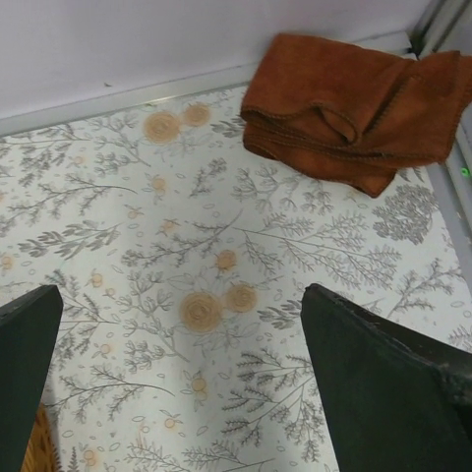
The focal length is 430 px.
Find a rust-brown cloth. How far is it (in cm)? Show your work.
Location: (352, 110)
Edge pixels: (256, 73), (453, 136)
Span in pixels = √((453 - 256)² + (136 - 73)²) = 207 px
Real span ≈ 19.0 cm
Depth = focal length × real span / span in pixels = 430 × 19.0 / 207 = 39.5 cm
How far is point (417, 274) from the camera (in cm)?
39.1
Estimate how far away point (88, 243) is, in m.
0.43
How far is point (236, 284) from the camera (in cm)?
40.7
